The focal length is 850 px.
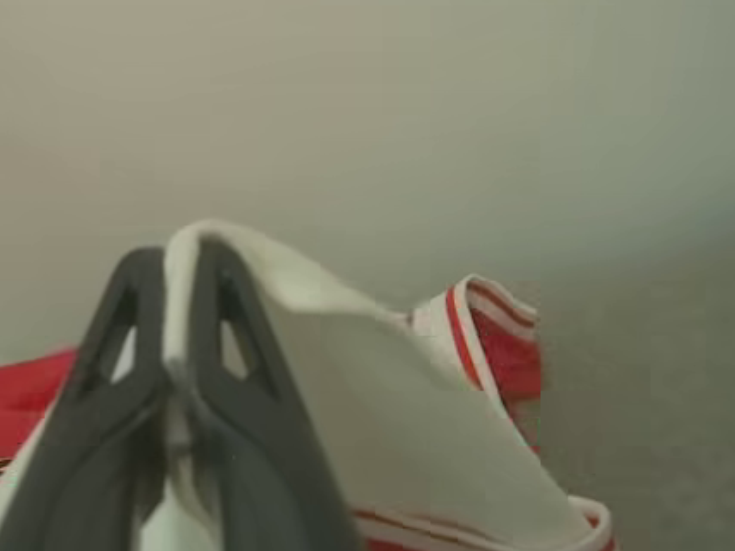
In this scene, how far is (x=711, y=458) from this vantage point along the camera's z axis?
0.249 m

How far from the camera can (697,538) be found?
0.234 meters

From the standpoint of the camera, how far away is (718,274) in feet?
0.983

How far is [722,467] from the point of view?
247 mm

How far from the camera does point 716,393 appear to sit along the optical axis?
26.4cm
